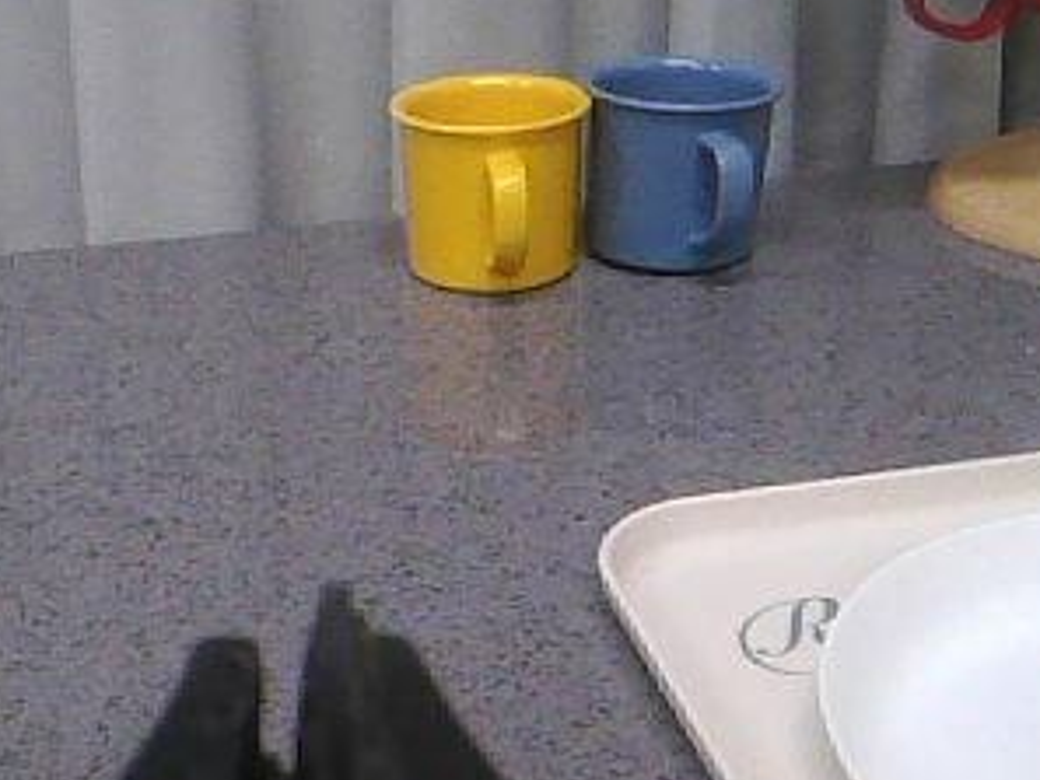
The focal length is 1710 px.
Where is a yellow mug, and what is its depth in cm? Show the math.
Position in the image: (491, 138)
Edges: (407, 183), (579, 183)
Apparent span = 579 − 407 = 172 px
True span ≈ 6.5 cm
Distance = focal length × true span / apparent span = 1710 × 6.5 / 172 = 64.6 cm
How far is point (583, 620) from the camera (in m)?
0.45
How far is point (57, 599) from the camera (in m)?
0.47
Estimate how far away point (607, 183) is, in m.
0.67
